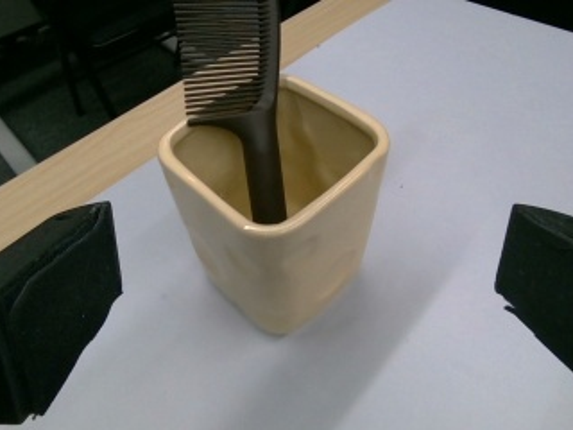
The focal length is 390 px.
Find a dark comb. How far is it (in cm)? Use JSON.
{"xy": [213, 76], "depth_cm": 17.5}
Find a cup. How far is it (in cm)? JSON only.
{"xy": [280, 266], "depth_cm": 15.7}
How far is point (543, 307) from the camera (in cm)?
8.0
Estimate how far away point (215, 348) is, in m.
0.224
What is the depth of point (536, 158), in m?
0.304
